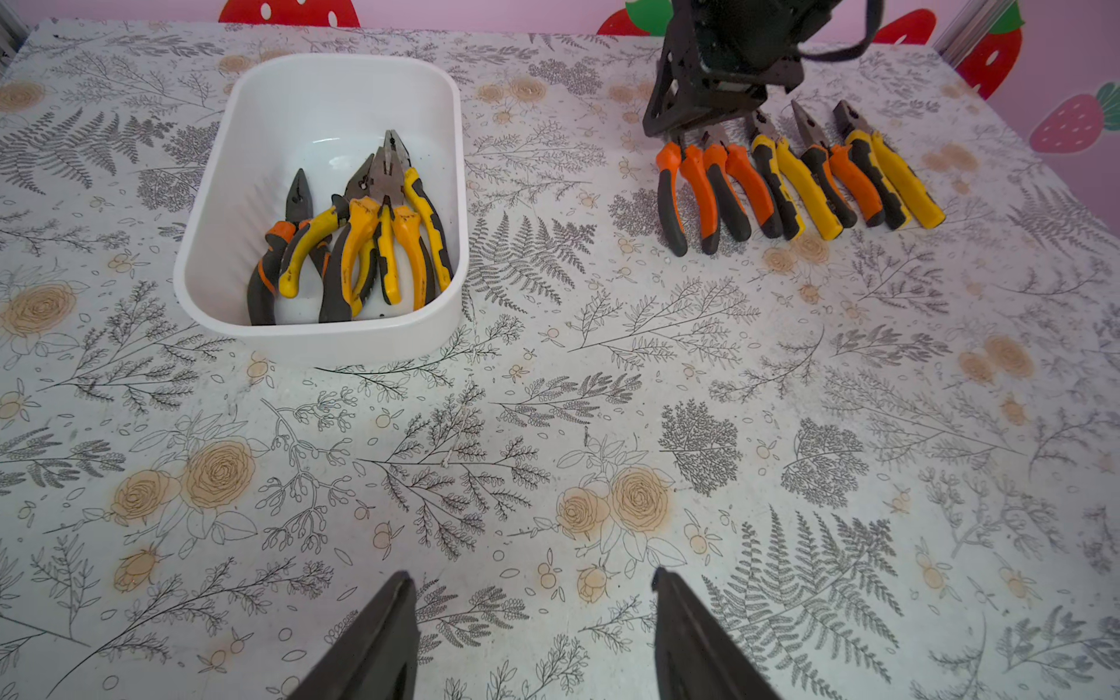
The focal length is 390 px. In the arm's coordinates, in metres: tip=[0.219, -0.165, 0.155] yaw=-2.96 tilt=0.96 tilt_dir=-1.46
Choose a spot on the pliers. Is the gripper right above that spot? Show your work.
Pliers: pixel (297, 205)
Spot straight below the gripper: (522, 583)
Gap right in the image ≈ -0.177 m
Gap up in the image ≈ 0.241 m
Image right, in the arm's axes = (cos(yaw), sin(yaw)) = (cos(-2.96), sin(-2.96)) = (-0.984, -0.181)
Image up, in the arm's axes = (-sin(yaw), cos(yaw)) = (0.181, -0.984)
Move = gap right * image right + gap up * image up = -0.177 * (-0.984, -0.181) + 0.241 * (0.181, -0.984) = (0.218, -0.205) m
Target = tip + move = (0.219, -0.165) + (0.218, -0.205) = (0.437, -0.370) m
Distance to move = sqrt(0.218^2 + (-0.205)^2) = 0.299 m
Lined up (within 0.02 m)? 0.299 >= 0.02, so no
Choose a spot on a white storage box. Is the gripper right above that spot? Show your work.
White storage box: pixel (312, 108)
Spot straight below the gripper: (522, 583)
Gap right in the image ≈ -0.177 m
Gap up in the image ≈ 0.317 m
Image right, in the arm's axes = (cos(yaw), sin(yaw)) = (cos(-2.96), sin(-2.96)) = (-0.984, -0.181)
Image up, in the arm's axes = (-sin(yaw), cos(yaw)) = (0.181, -0.984)
Move = gap right * image right + gap up * image up = -0.177 * (-0.984, -0.181) + 0.317 * (0.181, -0.984) = (0.232, -0.280) m
Target = tip + move = (0.219, -0.165) + (0.232, -0.280) = (0.451, -0.445) m
Distance to move = sqrt(0.232^2 + (-0.280)^2) = 0.364 m
Lined up (within 0.02 m)? 0.364 >= 0.02, so no
